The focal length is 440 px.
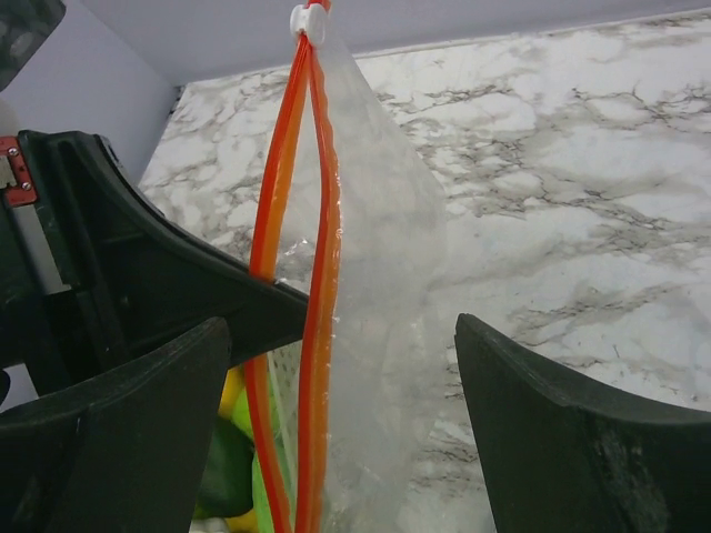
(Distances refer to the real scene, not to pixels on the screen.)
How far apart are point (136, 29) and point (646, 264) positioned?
2.594 ft

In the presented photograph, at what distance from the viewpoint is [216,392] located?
0.441ft

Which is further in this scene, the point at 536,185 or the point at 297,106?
the point at 536,185

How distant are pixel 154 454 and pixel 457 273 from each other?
13.97 inches

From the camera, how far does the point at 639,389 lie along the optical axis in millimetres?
322

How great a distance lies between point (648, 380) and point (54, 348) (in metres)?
0.37

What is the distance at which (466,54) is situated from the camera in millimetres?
519

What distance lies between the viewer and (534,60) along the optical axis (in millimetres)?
473

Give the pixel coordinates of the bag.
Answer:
(378, 288)

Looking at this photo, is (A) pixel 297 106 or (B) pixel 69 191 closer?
(B) pixel 69 191

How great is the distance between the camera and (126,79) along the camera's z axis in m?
0.75

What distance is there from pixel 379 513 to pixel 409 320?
6.67 inches

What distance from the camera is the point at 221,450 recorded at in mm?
353

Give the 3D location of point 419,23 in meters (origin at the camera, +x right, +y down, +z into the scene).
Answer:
(0.076, -0.306, 0.540)

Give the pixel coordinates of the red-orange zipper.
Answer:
(328,228)

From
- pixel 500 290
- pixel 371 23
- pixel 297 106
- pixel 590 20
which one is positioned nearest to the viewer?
pixel 297 106

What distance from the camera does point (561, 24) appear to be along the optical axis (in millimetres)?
477

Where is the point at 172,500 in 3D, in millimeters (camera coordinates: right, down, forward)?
(-45, 56, 104)

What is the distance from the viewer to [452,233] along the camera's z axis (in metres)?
0.44
